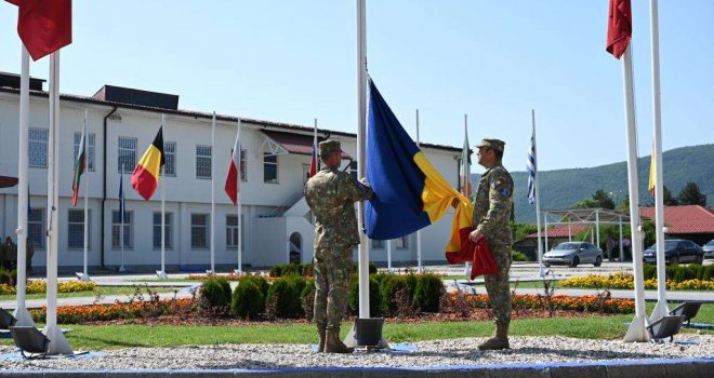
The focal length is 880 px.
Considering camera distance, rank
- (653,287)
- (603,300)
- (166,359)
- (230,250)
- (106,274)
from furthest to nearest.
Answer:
(230,250), (106,274), (653,287), (603,300), (166,359)

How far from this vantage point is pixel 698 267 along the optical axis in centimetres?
2486

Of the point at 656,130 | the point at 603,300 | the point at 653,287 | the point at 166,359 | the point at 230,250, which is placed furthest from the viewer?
the point at 230,250

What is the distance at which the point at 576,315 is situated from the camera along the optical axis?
15242 millimetres

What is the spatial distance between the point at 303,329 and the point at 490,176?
4283mm

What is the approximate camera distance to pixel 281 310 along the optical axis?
50.5ft

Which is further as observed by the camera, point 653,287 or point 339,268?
point 653,287

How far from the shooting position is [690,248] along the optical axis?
47.8 meters

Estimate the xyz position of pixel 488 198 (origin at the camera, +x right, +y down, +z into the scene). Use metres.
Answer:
(1.44, 0.10, 9.61)

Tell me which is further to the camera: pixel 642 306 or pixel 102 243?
pixel 102 243

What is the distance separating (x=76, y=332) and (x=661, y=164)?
8.22 meters

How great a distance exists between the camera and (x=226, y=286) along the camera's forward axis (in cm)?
1566

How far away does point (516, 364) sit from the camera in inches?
320

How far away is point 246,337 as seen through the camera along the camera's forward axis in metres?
11.5

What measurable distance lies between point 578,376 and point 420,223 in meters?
2.72

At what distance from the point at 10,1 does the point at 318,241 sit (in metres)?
4.42

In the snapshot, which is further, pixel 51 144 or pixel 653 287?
pixel 653 287

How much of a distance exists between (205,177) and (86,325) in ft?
108

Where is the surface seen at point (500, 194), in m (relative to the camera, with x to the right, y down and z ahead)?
(1.53, 0.06, 9.41)

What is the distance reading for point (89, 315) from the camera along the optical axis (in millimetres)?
15039

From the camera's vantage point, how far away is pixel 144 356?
30.6 feet

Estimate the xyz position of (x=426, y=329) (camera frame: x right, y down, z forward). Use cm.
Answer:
(96, 195, 1215)

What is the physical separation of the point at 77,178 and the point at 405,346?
74.3 feet
